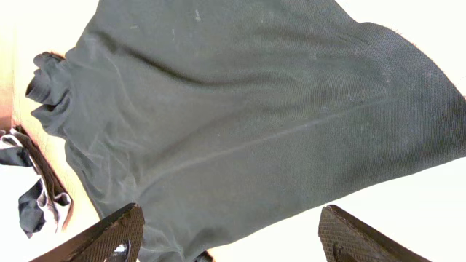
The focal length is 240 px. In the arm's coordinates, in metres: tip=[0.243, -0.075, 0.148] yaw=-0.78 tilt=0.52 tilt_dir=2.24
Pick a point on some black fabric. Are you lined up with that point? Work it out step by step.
Black fabric: at (238, 108)
Going straight down, the gripper lands at: (315, 115)
Offset right in the image ≈ -0.083 m
Offset up in the image ≈ -0.007 m, after correcting for the viewing angle (in raw pixels, the point is above the landing spot)
Image right, in the arm's axes = (cos(yaw), sin(yaw)) = (cos(-0.78), sin(-0.78)) = (0.711, -0.703)
Image up, in the arm's axes = (-sin(yaw), cos(yaw)) = (0.703, 0.711)
Move = offset right · image right + offset up · image up = -0.083 · (0.711, -0.703) + (-0.007) · (0.703, 0.711) = (-0.064, 0.053) m
Goal = tip + move = (0.243, -0.075) + (-0.064, 0.053) = (0.179, -0.022) m
Length of the move = √((-0.064)² + 0.053²) = 0.083 m
Lined up (within 0.02 m)? 0.083 ≥ 0.02, so no
